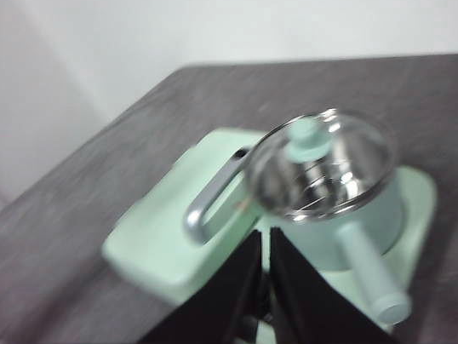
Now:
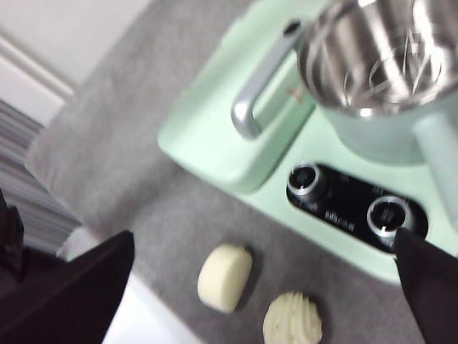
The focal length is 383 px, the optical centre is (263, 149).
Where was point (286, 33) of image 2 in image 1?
[236, 157]
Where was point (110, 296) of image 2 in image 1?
on the gripper
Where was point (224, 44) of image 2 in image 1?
[178, 165]
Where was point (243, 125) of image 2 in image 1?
[194, 231]
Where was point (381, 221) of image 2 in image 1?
hidden
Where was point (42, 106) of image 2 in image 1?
out of view
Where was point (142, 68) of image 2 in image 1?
[88, 184]
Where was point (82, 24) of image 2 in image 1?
[23, 142]
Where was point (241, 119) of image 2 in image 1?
[192, 226]
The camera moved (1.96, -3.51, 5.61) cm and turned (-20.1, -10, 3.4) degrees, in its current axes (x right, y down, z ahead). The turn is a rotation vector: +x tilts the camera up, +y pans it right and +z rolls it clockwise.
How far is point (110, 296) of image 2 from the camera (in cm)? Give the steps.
Match in image 1: it moves with the camera, so can't triangulate
Depth by eye ≈ 10.7 cm
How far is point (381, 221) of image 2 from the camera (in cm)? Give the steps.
Match in image 1: hidden, so can't triangulate
Depth by eye ≈ 29.5 cm
